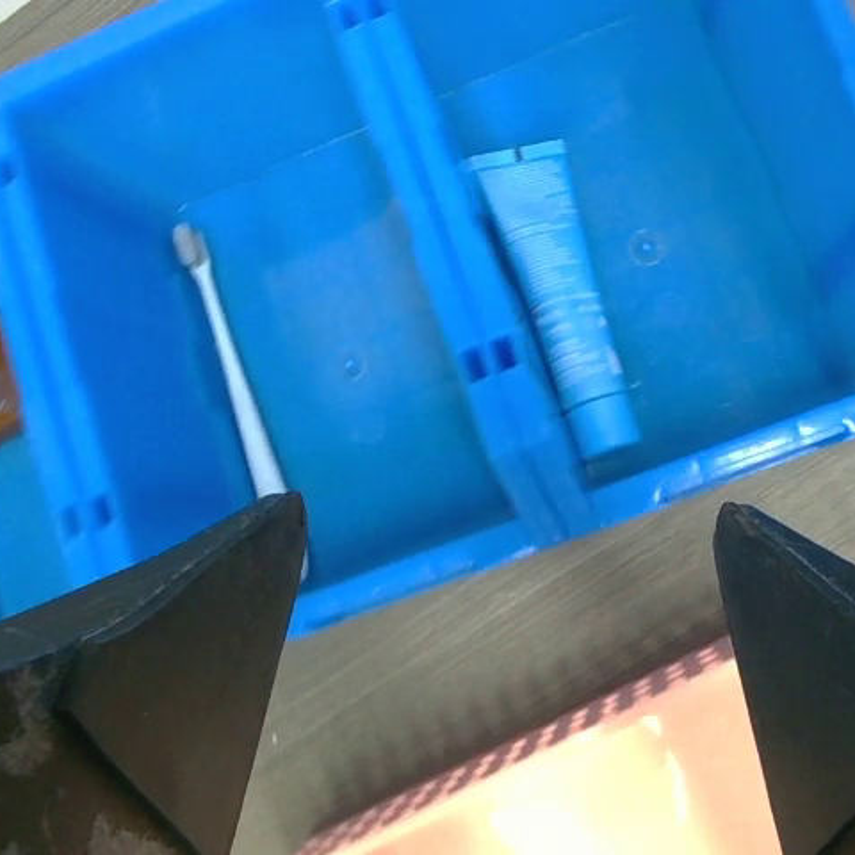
Distance from the fingertips to the blue bin at column 271, row 120: 11.1 inches.
Ignoring sideways offset, the pale blue tube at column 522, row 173 is ahead of the fingertips along the gripper's pointing direction by 9.4 inches.
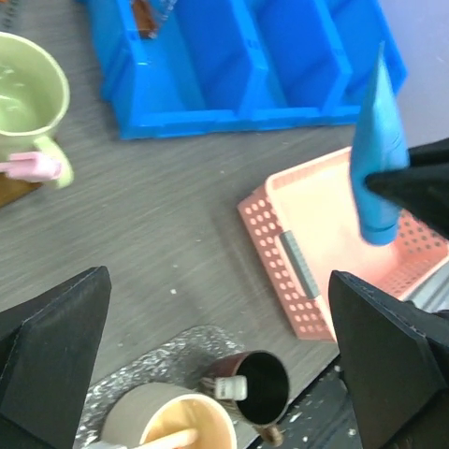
Distance from the fingertips to the green mug: 12.2 inches.
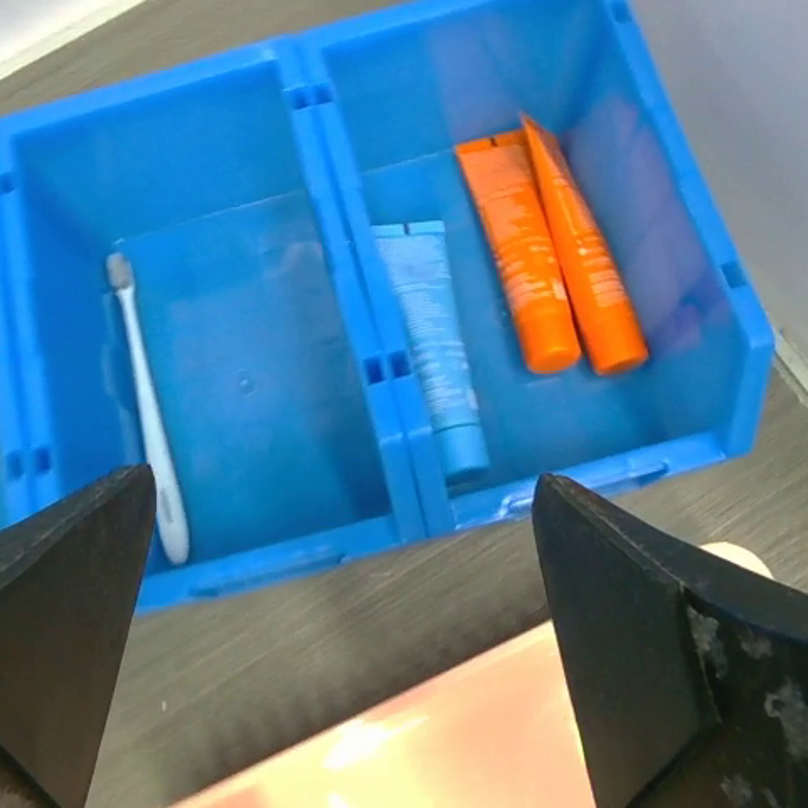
Distance from the fingertips to the glossy orange plastic toothpaste tube at column 494, row 160: 13.0 inches.
